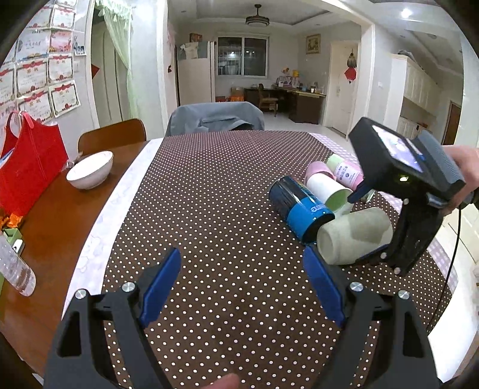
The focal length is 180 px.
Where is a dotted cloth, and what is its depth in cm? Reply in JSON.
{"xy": [243, 311], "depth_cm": 19.8}
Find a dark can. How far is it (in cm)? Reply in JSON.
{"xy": [303, 212], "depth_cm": 26.2}
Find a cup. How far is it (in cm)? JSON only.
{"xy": [356, 234], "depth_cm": 21.2}
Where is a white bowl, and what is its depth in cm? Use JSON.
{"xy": [90, 177], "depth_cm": 37.2}
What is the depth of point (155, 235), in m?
0.289
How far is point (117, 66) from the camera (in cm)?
138.0
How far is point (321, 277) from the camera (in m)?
0.086
